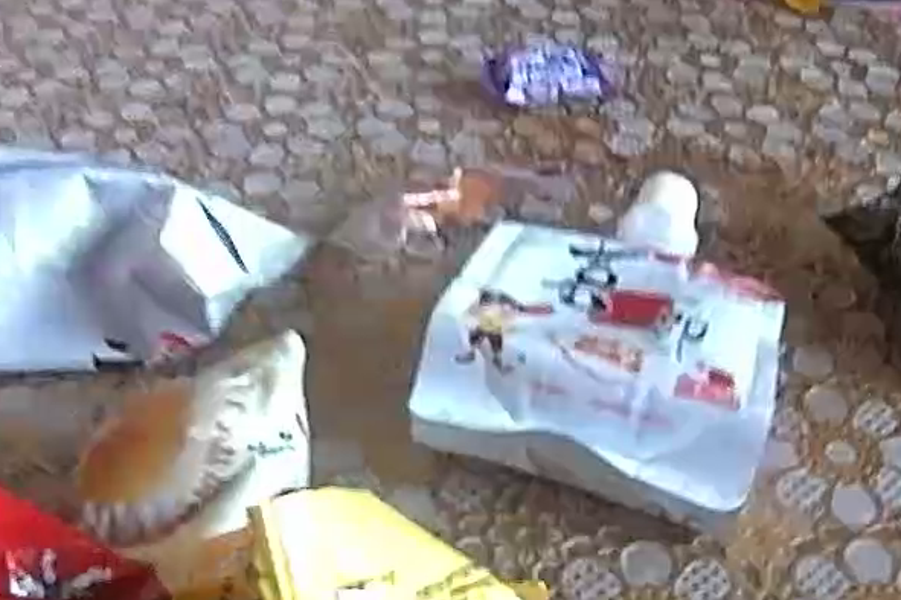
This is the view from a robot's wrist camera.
1. Flicking between left and right images of a stereo camera here, which would appear to jump more: the white pouch or the purple candy seen at column 549, row 78?
a: the white pouch b: the purple candy
a
2. In a mirrored copy of the camera image, which side of the purple candy seen at column 549, row 78 would the wrapped bun appear on: left or right?
a: right b: left
a
3. With x counting up from the image's left edge, would assigning the purple candy seen at column 549, row 78's x to the wrapped bun by mistake give an x that is too small or too large?
a: too large b: too small
a
4. In a depth map from this camera where larger values mean farther, would the wrapped bun have a larger value than the purple candy seen at column 549, row 78?
a: no b: yes
a
5. To reach the white pouch from the image centre, should the gripper move towards or away from the image's left edge?
a: away from b: towards
a
6. A vertical line starts at the photo's centre and slides sideways. To reach a side edge without ever crossing the white foil bag seen at column 61, row 261, which way should it slide, left or right?
a: right b: left
a
